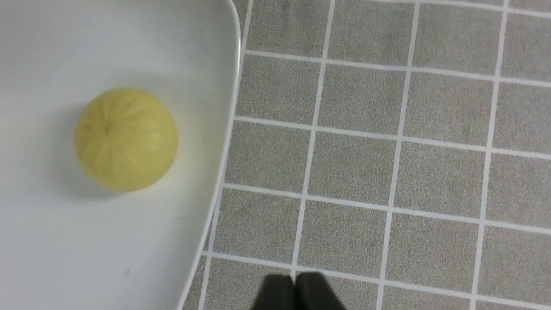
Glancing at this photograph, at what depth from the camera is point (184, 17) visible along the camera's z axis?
1.060 feet

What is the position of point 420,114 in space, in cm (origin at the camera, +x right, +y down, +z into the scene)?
(8.2, -2.3, 31.3)

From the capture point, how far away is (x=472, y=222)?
30.1cm

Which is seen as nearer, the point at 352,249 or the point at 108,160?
the point at 108,160

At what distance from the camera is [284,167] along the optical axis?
1.033ft

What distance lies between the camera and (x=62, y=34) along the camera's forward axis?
1.103 ft

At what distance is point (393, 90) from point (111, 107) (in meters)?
0.156

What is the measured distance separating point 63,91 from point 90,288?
11.8cm

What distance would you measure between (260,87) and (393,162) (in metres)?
0.088

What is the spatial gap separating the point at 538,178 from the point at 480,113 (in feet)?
0.152

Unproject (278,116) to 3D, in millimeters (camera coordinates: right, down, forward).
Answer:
(2, -23, 321)

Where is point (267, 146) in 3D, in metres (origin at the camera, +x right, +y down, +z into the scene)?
(-0.005, -0.005, 0.318)

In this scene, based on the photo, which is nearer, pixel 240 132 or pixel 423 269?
pixel 423 269

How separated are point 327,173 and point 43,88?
177mm

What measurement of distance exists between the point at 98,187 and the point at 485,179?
0.718 feet

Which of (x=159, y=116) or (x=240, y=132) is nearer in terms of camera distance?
(x=159, y=116)

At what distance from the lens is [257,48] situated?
32.8 centimetres

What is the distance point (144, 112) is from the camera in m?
0.288

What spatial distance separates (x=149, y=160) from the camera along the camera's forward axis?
0.942 ft

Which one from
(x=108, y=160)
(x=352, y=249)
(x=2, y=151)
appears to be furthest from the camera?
(x=2, y=151)

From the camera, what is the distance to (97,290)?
31.0 cm

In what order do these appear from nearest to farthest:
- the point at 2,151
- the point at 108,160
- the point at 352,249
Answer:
1. the point at 108,160
2. the point at 352,249
3. the point at 2,151

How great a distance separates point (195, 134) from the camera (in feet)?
1.040
